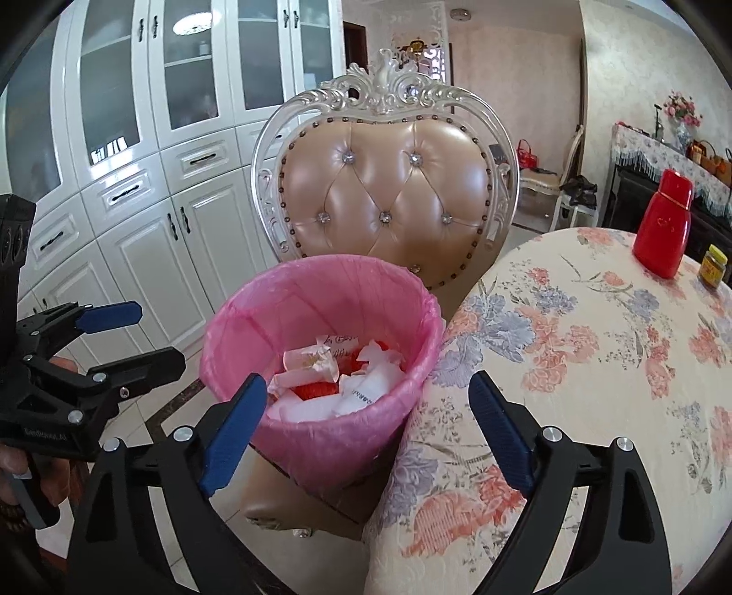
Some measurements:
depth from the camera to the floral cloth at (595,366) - 0.23 meters
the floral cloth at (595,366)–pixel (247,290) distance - 0.42 meters
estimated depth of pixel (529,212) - 2.63 meters
